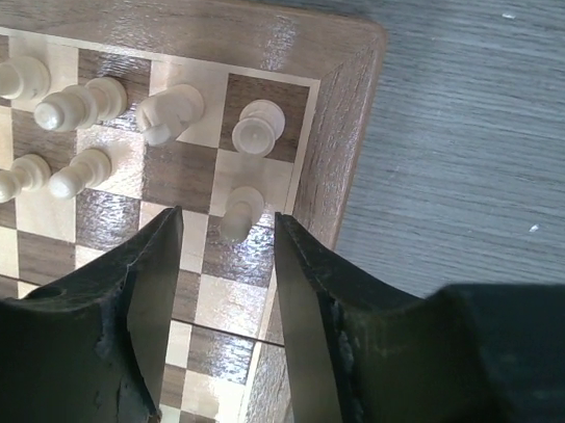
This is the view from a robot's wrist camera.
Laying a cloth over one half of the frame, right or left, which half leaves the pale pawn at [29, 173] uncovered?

right

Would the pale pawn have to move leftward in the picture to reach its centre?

no

